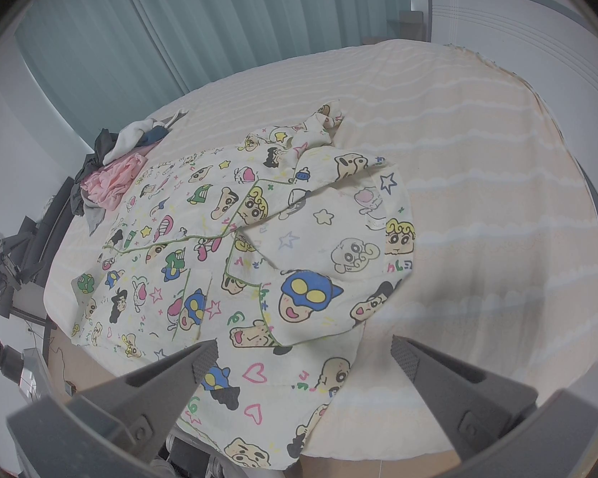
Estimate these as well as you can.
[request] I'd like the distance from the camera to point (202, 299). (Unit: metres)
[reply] 0.199 m.
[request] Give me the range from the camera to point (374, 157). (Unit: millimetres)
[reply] 201 mm.
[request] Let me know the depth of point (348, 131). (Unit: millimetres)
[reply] 286 mm.
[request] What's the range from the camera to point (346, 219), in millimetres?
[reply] 204 mm.
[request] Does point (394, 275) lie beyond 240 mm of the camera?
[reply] Nope.
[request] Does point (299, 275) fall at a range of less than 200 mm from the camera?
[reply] Yep.
